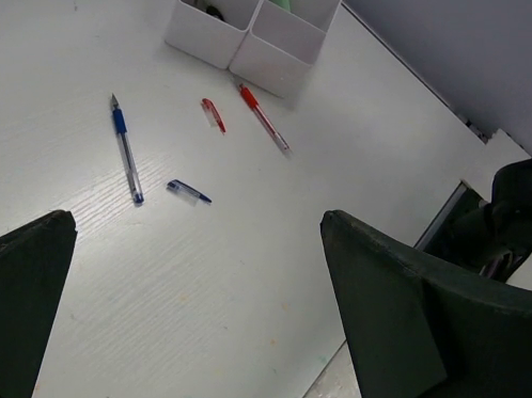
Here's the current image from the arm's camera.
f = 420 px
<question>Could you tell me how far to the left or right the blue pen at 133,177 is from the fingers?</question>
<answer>7.7 cm left, approximately.</answer>
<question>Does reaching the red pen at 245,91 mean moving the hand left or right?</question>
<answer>From what I can see, right.</answer>
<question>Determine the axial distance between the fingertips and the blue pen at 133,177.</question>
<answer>Estimated 18.7 cm.</answer>
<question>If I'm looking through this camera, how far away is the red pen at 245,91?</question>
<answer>Somewhere near 54.7 cm.</answer>
